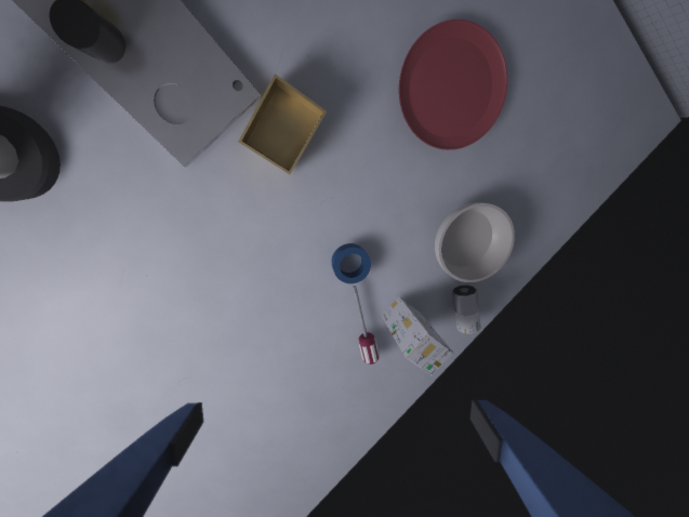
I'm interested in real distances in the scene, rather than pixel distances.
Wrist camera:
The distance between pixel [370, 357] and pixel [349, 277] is 0.123 m.
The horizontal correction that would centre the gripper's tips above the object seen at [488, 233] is 0.218 m.
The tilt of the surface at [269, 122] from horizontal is 0°.
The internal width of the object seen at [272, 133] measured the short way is 0.054 m.
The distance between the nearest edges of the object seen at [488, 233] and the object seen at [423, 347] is 0.066 m.
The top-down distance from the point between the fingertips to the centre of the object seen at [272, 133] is 0.120 m.
